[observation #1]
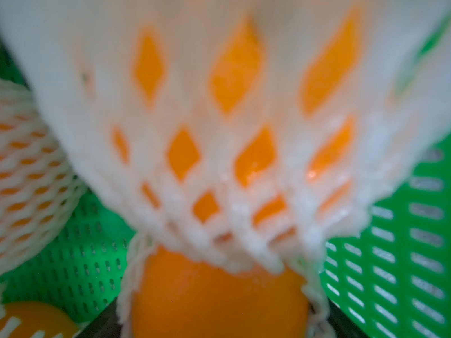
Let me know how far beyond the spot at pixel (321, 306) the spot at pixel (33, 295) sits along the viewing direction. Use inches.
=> 1.8 inches
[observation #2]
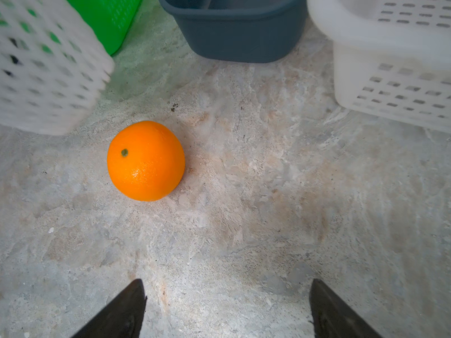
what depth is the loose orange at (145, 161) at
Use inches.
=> 6.8 inches
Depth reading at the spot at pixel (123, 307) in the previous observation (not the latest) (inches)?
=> 2.6 inches
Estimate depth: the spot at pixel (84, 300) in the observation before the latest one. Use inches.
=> 4.5 inches
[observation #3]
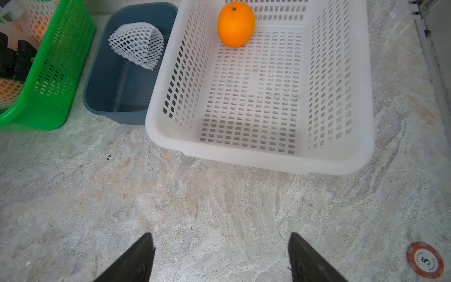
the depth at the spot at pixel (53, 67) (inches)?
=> 12.8 inches
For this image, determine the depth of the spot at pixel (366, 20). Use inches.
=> 8.0 inches
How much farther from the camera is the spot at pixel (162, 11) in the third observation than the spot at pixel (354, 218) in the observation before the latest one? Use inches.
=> 7.0 inches
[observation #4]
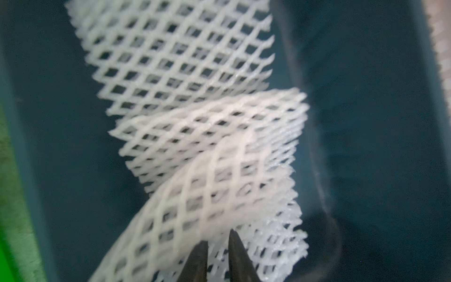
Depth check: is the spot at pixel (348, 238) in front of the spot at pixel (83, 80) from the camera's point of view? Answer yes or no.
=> no
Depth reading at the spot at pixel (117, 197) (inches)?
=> 3.5 inches
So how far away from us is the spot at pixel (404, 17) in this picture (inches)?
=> 2.5 inches
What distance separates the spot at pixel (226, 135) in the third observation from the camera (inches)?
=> 11.7 inches
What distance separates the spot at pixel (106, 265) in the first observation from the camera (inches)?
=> 4.5 inches
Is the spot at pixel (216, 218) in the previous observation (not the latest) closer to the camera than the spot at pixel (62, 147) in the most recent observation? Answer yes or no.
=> no
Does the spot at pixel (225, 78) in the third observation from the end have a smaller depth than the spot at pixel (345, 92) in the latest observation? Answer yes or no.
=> no
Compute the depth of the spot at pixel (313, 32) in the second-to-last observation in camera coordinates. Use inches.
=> 12.2 inches
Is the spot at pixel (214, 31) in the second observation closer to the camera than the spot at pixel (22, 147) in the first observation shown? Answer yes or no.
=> no
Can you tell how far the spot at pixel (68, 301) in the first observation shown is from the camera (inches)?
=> 4.5 inches
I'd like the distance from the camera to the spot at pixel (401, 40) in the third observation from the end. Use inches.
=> 3.5 inches
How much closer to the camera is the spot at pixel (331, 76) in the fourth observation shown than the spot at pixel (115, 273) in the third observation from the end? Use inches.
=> 4.2 inches
